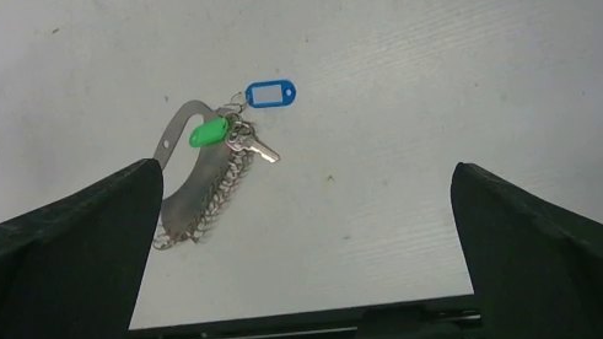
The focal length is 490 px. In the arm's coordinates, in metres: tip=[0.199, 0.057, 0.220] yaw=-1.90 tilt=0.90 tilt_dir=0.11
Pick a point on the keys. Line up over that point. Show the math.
Keys: at (254, 145)
Going straight down, the gripper lands at: (457, 112)
Offset right in the picture: about -0.173 m
Offset up in the picture: about -0.037 m
Picture right, in the arm's axes = (cos(yaw), sin(yaw)) = (cos(-1.90), sin(-1.90)) = (-0.323, -0.946)
Picture up, in the arm's axes = (-sin(yaw), cos(yaw)) = (0.946, -0.323)
Move = offset right * picture right + offset up * picture up = -0.173 * (-0.323, -0.946) + (-0.037) * (0.946, -0.323) = (0.021, 0.176) m
Target = tip + move = (0.199, 0.057) + (0.021, 0.176) = (0.220, 0.233) m
Length of the move = sqrt(0.021^2 + 0.176^2) = 0.177 m
Lined up before moving (within 0.02 m)? 0.177 >= 0.02, so no
